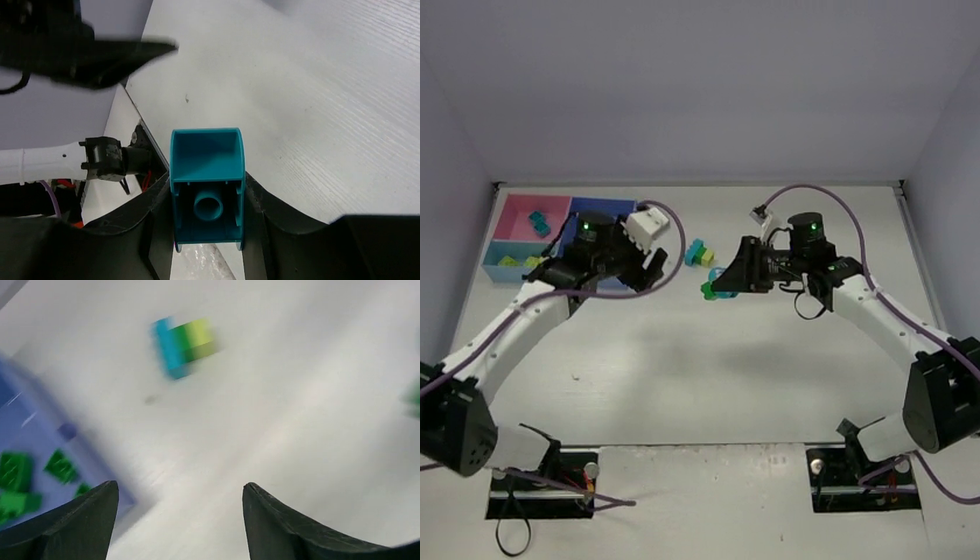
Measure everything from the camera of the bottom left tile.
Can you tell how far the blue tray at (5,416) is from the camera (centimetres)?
36.3
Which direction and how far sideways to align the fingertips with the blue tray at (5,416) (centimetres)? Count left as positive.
23.6
